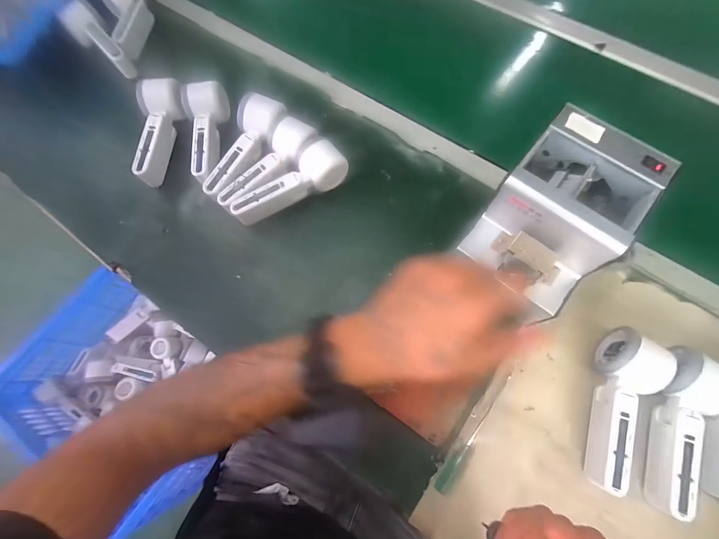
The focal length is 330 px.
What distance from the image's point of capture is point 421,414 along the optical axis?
0.35 metres

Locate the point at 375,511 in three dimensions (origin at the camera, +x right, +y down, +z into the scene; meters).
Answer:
(0.023, 0.336, 0.467)

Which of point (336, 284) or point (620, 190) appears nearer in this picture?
point (620, 190)

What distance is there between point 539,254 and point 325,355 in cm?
23.7

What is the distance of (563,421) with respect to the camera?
0.38 meters

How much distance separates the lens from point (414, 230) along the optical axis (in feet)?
1.49

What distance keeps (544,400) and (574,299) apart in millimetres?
128

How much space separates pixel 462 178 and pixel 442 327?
296mm

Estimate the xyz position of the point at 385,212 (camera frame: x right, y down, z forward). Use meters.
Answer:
(0.036, -0.078, 0.457)

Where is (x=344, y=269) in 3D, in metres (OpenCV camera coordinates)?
(-0.019, 0.000, 0.439)

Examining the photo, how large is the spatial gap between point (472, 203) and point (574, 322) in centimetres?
19.6

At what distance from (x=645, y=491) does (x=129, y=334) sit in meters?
0.98

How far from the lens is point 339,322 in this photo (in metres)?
0.28

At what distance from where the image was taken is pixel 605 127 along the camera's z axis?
0.33m

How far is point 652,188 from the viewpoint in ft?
1.03

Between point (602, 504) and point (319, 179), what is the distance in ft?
1.60

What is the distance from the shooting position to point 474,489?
357 mm

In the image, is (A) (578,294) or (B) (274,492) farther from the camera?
(B) (274,492)

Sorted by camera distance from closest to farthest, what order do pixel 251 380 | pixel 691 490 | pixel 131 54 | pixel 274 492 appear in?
pixel 251 380, pixel 691 490, pixel 274 492, pixel 131 54

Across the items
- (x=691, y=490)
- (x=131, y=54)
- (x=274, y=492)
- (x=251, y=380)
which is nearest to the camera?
(x=251, y=380)

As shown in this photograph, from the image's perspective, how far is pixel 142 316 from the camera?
827mm

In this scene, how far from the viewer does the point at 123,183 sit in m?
0.72

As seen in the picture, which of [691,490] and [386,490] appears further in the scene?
[386,490]
